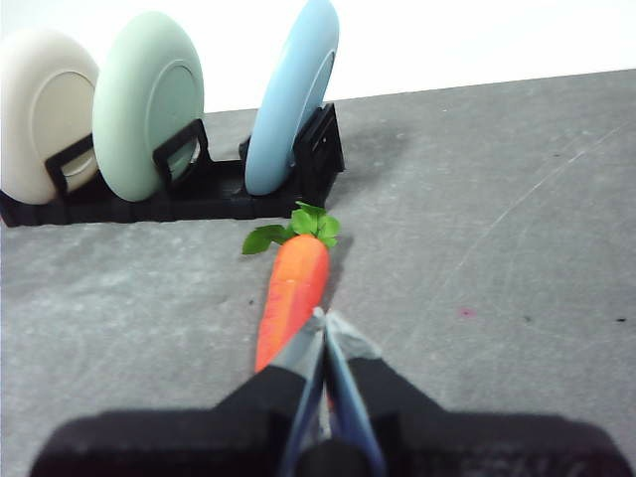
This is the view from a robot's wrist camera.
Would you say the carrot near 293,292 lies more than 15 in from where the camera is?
nope
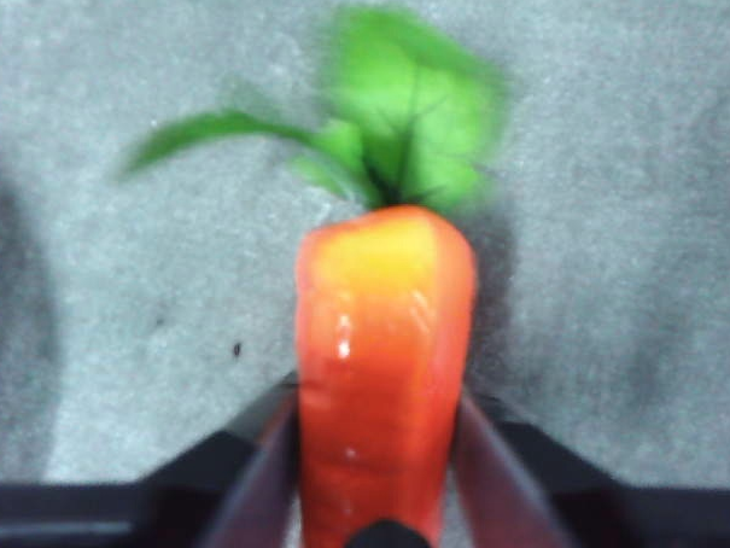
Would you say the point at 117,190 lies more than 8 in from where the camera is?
nope
